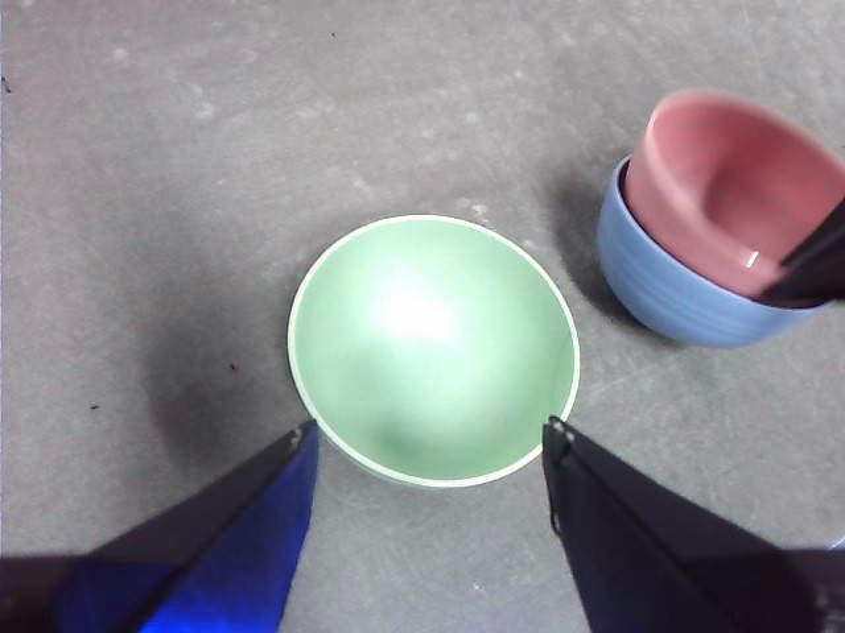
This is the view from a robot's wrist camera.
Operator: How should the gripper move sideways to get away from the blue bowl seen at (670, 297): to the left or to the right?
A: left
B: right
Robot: A
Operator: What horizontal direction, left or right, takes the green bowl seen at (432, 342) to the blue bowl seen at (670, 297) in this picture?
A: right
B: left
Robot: A
